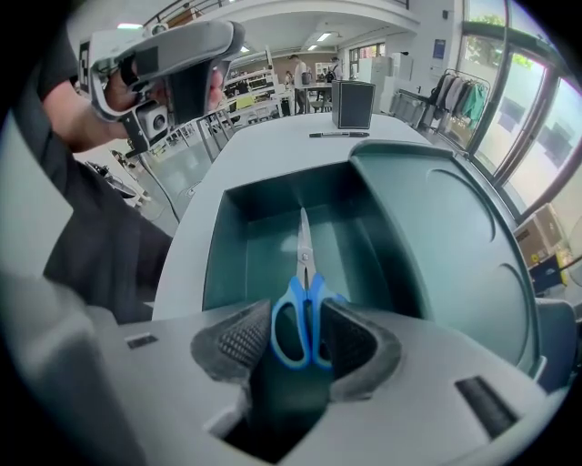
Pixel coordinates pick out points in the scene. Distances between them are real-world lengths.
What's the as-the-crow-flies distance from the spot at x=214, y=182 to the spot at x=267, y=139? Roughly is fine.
0.19 m
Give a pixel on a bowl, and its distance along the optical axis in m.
Can't see any bowl
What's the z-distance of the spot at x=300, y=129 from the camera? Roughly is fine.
0.33 m
